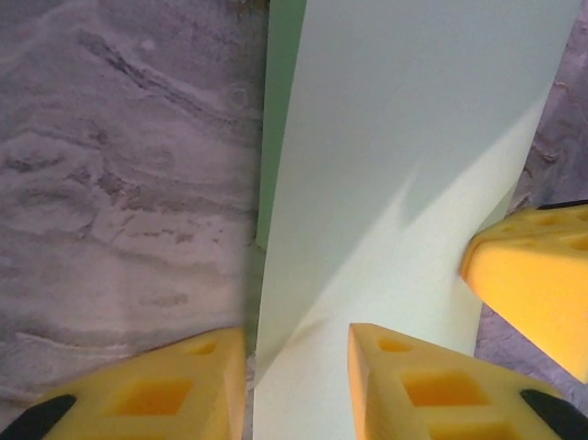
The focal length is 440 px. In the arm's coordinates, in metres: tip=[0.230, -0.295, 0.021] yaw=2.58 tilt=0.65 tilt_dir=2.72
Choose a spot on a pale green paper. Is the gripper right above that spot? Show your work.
Pale green paper: pixel (441, 14)
Going straight down, the gripper lands at: (277, 333)
Error right in the image ≈ 0.043 m
Error up in the image ≈ 0.066 m
Image right, in the arm's axes = (cos(yaw), sin(yaw)) = (cos(2.58), sin(2.58)) = (-0.846, 0.533)
Image up, in the arm's axes = (-sin(yaw), cos(yaw)) = (-0.533, -0.846)
Move = error right × image right + error up × image up = 0.043 × (-0.846, 0.533) + 0.066 × (-0.533, -0.846) = (-0.072, -0.033) m
Target = tip + move = (0.230, -0.295) + (-0.072, -0.033) = (0.158, -0.328) m
Distance to move = √((-0.072)² + (-0.033)²) = 0.079 m
Lined up (within 0.02 m)? 0.079 ≥ 0.02, so no
